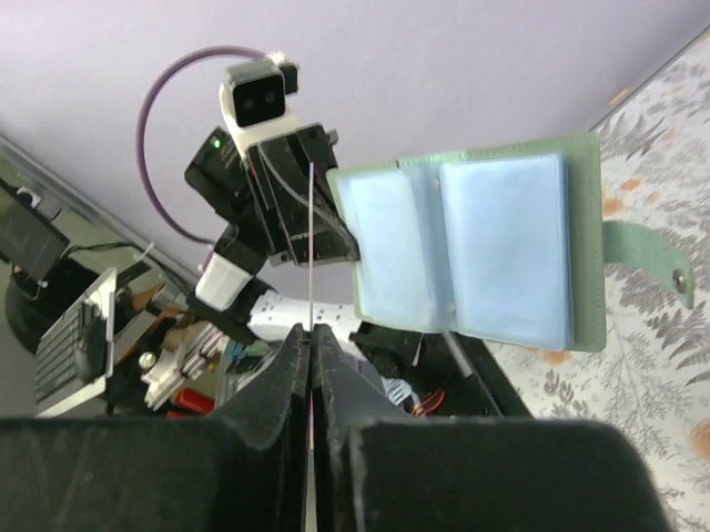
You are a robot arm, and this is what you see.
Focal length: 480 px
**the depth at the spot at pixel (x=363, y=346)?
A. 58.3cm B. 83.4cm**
A

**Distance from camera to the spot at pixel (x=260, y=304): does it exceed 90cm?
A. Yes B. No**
B

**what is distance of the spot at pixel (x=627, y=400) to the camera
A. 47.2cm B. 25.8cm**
A

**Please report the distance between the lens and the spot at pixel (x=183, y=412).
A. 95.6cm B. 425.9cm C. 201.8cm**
C

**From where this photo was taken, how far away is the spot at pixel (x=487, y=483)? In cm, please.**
3.2cm.

